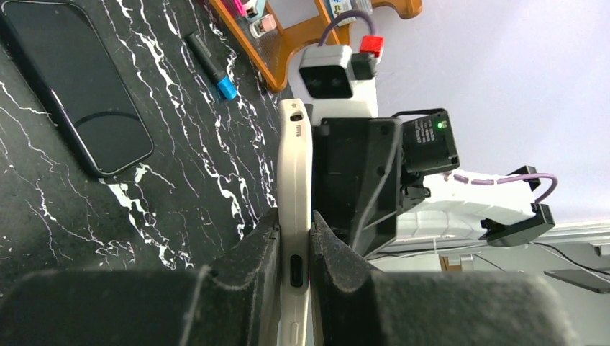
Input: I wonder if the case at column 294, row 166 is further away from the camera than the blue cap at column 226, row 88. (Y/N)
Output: N
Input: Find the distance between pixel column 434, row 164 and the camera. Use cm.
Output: In this image, the depth of pixel column 434, row 164 is roughly 31.6 cm.
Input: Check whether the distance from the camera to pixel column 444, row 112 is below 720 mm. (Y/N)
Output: Y
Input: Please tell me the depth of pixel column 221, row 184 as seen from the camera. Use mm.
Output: In this image, the depth of pixel column 221, row 184 is roughly 440 mm.
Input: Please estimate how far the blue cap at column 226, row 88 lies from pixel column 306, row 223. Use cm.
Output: A string stretched from the blue cap at column 226, row 88 to pixel column 306, row 223 would measure 40.7 cm.
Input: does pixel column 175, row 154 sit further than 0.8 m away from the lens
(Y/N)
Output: N
